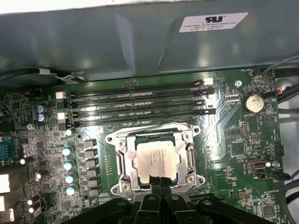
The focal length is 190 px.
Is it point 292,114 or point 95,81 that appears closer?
point 95,81

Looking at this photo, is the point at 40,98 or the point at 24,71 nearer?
the point at 24,71

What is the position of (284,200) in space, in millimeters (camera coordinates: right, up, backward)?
(151, -96, -203)

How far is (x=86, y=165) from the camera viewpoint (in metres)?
0.193

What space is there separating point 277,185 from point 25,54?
0.891 ft

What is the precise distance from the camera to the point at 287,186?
0.616ft

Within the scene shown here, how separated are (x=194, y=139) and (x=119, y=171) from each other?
0.089m

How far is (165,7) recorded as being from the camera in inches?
2.94

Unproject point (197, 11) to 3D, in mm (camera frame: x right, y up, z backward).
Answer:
(21, 45, -80)

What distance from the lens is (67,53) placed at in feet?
0.396

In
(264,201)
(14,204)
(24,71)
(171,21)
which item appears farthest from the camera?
(264,201)

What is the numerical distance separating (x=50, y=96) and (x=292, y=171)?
0.975ft

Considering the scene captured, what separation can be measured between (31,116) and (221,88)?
209mm

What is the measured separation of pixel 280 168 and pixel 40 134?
0.270 m

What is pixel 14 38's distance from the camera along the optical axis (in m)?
0.093

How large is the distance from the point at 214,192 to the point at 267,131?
0.091 metres

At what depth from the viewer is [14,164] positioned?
19.4cm

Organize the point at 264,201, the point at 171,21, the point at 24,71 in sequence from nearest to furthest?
1. the point at 171,21
2. the point at 24,71
3. the point at 264,201

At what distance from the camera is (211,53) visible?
14.7cm

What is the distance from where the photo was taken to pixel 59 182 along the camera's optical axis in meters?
0.199

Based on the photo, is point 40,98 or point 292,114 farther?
point 292,114

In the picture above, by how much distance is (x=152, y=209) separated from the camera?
3.79 inches

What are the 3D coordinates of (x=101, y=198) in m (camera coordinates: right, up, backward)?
(-0.051, -0.091, -0.201)
